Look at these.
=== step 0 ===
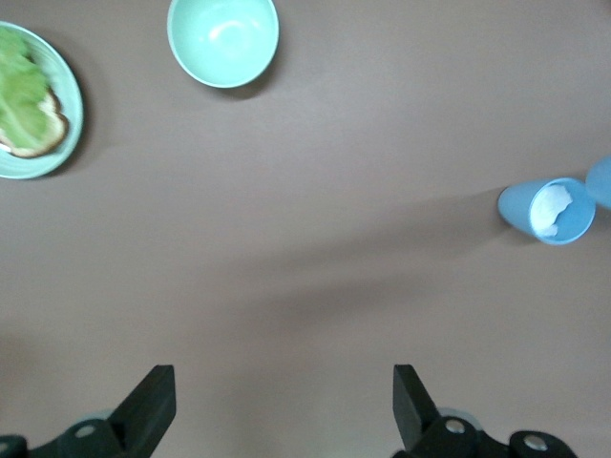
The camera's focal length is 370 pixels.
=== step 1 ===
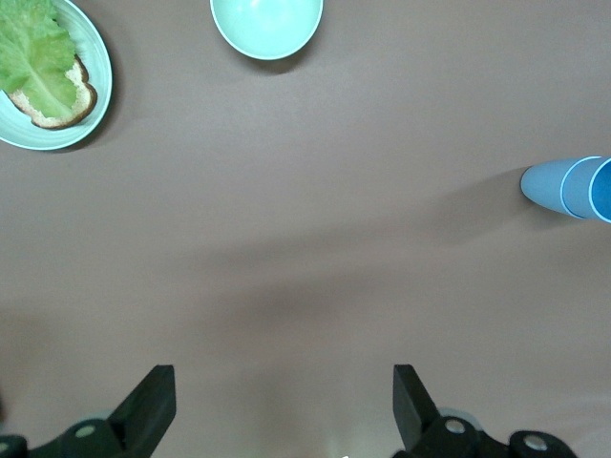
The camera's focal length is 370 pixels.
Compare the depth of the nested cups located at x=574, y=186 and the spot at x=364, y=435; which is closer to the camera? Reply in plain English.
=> It looks like the nested cups located at x=574, y=186 is nearer.
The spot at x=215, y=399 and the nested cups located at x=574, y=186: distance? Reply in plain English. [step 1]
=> ~23.6 inches
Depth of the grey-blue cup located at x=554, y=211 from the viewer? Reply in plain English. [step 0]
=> 18.3 inches from the camera.
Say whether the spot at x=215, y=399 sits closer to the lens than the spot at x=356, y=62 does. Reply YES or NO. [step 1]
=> NO
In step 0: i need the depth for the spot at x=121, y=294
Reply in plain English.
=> Maybe 22.4 inches.
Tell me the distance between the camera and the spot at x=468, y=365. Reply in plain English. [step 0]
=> Depth: 23.0 inches.
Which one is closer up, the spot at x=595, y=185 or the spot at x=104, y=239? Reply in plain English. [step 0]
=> The spot at x=595, y=185 is the nearer one.
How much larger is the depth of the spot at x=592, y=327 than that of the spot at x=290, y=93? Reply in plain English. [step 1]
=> Around 4.0 inches, I think.
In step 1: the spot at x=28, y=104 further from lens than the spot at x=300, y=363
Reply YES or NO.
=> NO
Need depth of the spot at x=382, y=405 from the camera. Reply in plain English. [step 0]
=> I'd estimate 23.6 inches.
